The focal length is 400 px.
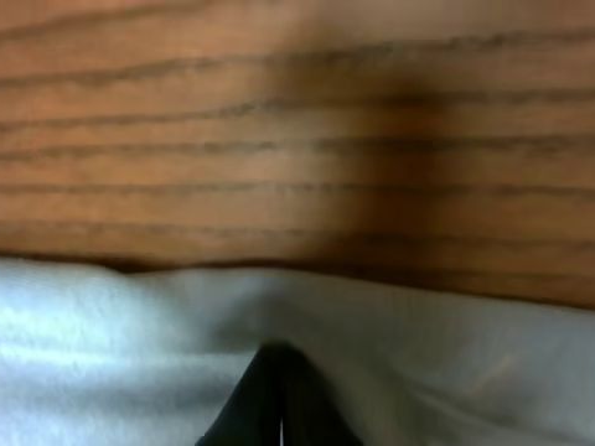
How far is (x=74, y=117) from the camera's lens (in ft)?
0.287

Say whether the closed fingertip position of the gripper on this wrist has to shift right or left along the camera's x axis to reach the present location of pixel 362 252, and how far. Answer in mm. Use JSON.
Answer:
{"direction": "right", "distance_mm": 18}

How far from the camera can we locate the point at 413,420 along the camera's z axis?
96 millimetres

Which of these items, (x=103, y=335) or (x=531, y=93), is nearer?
(x=531, y=93)

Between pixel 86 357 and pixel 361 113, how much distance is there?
9.0cm

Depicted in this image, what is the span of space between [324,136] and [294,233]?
0.022 meters

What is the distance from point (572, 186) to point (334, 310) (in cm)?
5.3

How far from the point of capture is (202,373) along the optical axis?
0.099 meters

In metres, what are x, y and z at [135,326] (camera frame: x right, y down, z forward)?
(-0.039, 0.025, 0.095)

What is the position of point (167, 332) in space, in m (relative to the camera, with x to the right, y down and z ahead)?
(-0.031, 0.026, 0.095)

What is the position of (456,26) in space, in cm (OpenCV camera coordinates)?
(2.9, -3.6, 7.4)

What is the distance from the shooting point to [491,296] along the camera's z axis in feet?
0.290

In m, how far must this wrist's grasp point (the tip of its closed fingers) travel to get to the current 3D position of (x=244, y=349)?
0.009

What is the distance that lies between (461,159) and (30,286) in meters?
0.104

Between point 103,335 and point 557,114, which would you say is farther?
point 103,335

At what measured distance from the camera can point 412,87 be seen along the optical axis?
3.08 inches

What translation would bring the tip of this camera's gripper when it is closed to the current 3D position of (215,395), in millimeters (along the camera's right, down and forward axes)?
(-16, 9, 5)

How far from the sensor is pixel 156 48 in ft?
0.267

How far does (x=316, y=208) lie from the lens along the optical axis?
0.087 meters

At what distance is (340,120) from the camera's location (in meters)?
0.081

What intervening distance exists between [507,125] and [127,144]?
0.079 metres

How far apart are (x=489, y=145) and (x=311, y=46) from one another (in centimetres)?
4.0

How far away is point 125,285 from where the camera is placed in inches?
3.70
